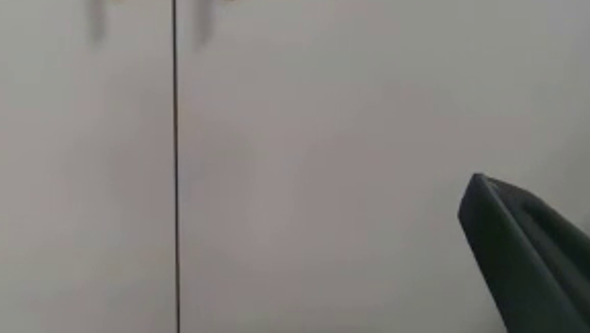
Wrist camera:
Which is at a greater distance from the camera, pixel (456, 315) or pixel (572, 23)? Use a full sentence.
Of pixel (456, 315) and pixel (572, 23), the more remote from the camera is pixel (456, 315).
From where this photo was taken, how far away is the cabinet doors at (337, 162) (cm)? Use a full sentence.
In this image, the depth of the cabinet doors at (337, 162) is roughly 57.5 centimeters.
what depth is pixel (176, 54) at
Use cm. Use a full sentence.
Pixel (176, 54) lies at roughly 49.9 centimeters from the camera.
How distant is the cabinet doors at (337, 162) from pixel (409, 199) (cm)? Use a full sentence.
distance from pixel (409, 199) to the cabinet doors at (337, 162) is roughly 7.5 centimeters
Range to pixel (390, 45) (cm)? Use a full sentence.
Pixel (390, 45) sits 51.7 centimeters from the camera.
